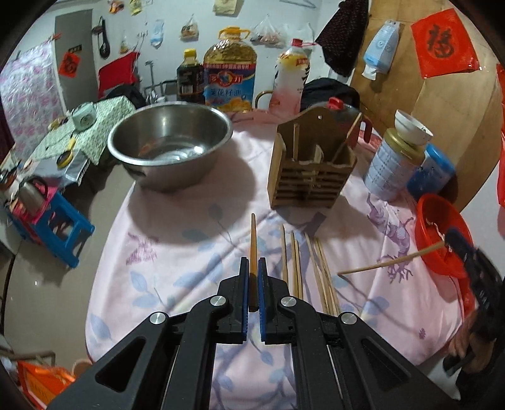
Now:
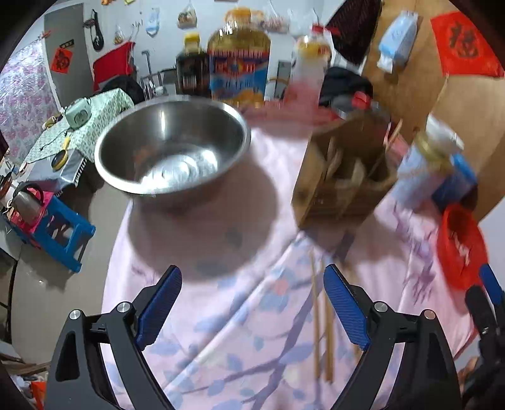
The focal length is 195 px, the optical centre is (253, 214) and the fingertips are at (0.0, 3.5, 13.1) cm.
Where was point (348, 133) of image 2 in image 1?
[310, 122]
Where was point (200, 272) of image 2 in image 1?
[185, 237]
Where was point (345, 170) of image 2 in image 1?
[310, 155]
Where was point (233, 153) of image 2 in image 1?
[217, 143]
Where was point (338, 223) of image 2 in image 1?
[310, 206]
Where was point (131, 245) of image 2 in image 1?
[129, 216]
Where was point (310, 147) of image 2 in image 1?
[277, 135]
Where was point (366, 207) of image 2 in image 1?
[333, 190]
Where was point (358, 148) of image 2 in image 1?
[323, 139]
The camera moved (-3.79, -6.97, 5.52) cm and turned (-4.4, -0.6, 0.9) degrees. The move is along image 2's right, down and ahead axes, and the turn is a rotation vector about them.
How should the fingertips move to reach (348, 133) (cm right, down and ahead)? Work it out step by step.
Same point in image 1: (310, 122)
Lens distortion: too large to triangulate
Depth by eye ≈ 23.6 cm
Right of the camera ≈ 13.6 cm
Down from the camera ≈ -11.6 cm
From the fingertips = (right, down, depth) - fingertips = (13.6, -11.6, 23.6) - (0.0, 3.5, 13.1) = (13.6, -15.1, 10.5) cm
If I closed now, would that point be between the fingertips? no
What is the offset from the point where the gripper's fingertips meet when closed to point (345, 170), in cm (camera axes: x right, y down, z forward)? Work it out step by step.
Same point in image 1: (310, 155)
Lens distortion: too large to triangulate
Depth by eye ≈ 27.3 cm
Right of the camera ≈ 14.3 cm
Down from the camera ≈ -6.8 cm
From the fingertips = (right, down, depth) - fingertips = (14.3, -6.8, 27.3) - (0.0, 3.5, 13.1) = (14.3, -10.3, 14.2) cm
If I closed now, would that point be between the fingertips? no
